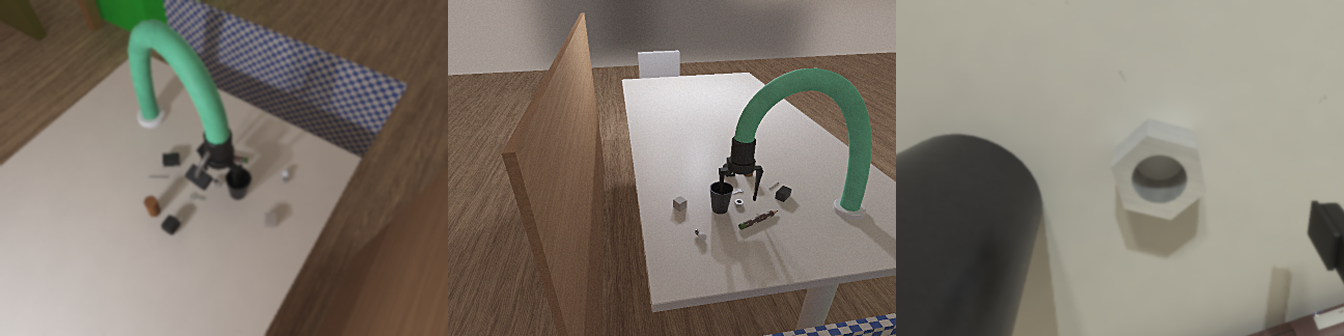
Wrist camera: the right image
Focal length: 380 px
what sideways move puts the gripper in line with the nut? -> right 6 millimeters
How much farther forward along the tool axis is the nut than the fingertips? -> around 15 millimeters
